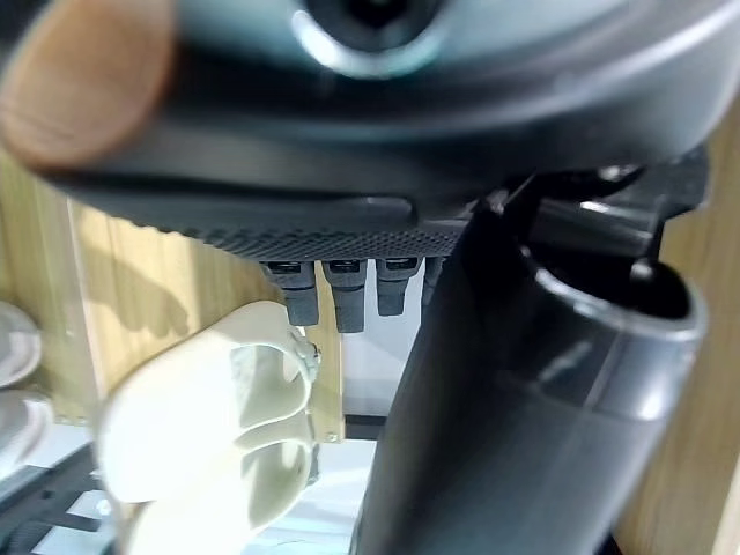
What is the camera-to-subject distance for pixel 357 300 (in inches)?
6.26

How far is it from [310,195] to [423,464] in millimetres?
51

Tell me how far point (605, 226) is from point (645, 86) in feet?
0.063

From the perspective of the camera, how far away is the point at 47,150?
0.049 meters

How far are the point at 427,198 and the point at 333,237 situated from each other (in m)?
0.027

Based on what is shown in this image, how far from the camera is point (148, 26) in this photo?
4.0 centimetres

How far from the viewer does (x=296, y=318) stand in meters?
0.168

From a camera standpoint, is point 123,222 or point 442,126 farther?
point 123,222

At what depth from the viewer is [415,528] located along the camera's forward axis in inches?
2.64

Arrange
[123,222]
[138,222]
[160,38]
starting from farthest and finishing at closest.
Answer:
[123,222] > [138,222] > [160,38]

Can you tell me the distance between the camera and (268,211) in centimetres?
6.3

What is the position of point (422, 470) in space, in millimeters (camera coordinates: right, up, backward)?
(7, -32, -63)

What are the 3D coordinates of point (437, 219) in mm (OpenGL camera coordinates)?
(10, 14, -67)

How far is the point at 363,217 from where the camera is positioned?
0.211ft

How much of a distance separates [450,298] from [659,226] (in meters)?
0.037

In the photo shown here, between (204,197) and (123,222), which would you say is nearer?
(204,197)

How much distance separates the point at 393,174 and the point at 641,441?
0.181 feet

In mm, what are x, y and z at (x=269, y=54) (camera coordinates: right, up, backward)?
(-14, 28, -41)

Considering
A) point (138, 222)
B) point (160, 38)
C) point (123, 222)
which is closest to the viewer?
point (160, 38)

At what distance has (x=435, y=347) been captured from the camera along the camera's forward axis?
6.1 centimetres

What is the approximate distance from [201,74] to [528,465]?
2.70 inches

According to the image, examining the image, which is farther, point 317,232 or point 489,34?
point 317,232

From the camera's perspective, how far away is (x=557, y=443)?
5.1cm
